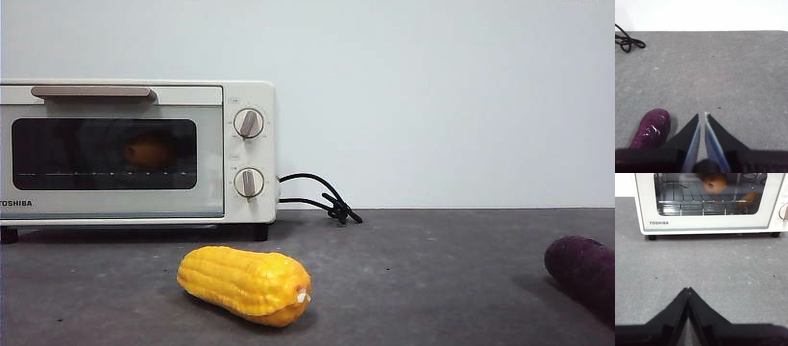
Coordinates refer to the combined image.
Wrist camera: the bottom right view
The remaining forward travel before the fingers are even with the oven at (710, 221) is 0.281 metres.
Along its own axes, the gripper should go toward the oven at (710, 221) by 0.051 metres to the right and 0.021 metres up.
